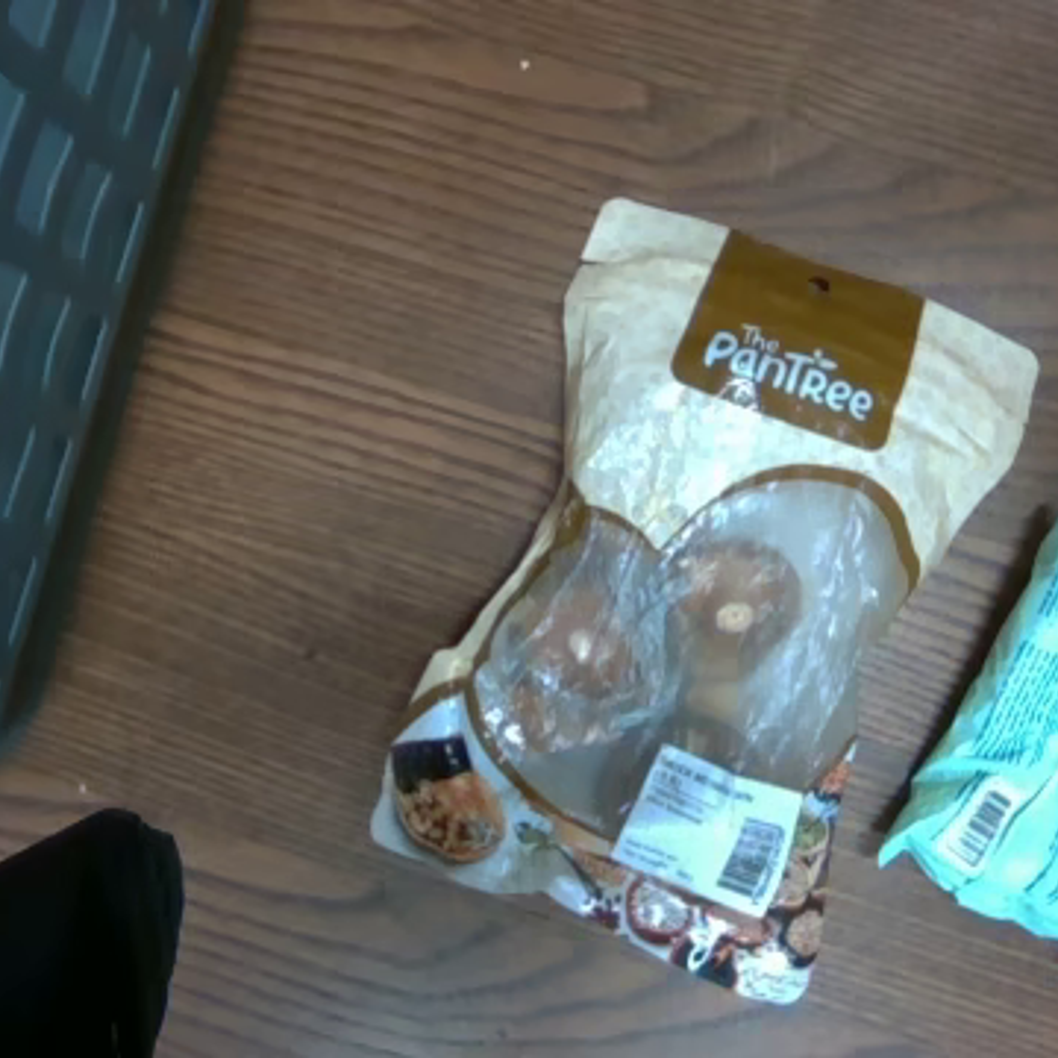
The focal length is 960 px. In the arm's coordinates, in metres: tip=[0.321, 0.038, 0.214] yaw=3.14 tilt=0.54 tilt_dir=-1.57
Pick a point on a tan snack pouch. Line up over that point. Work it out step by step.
Tan snack pouch: pixel (615, 765)
Going straight down, the gripper lands at: (620, 697)
Error right in the image ≈ -0.002 m
Error up in the image ≈ -0.020 m
Image right, in the arm's axes = (cos(yaw), sin(yaw)) = (cos(3.14), sin(3.14)) = (-1.000, 0.002)
Image up, in the arm's axes = (-sin(yaw), cos(yaw)) = (-0.002, -1.000)
Move = error right × image right + error up × image up = -0.002 × (-1.000, 0.002) + (-0.020) × (-0.002, -1.000) = (0.002, 0.020) m
Goal = tip + move = (0.321, 0.038) + (0.002, 0.020) = (0.323, 0.058) m
Distance to move = √(0.002² + 0.020²) = 0.02010 m
Lined up already (within 0.02 m)? 0.02010 ≥ 0.02, so no
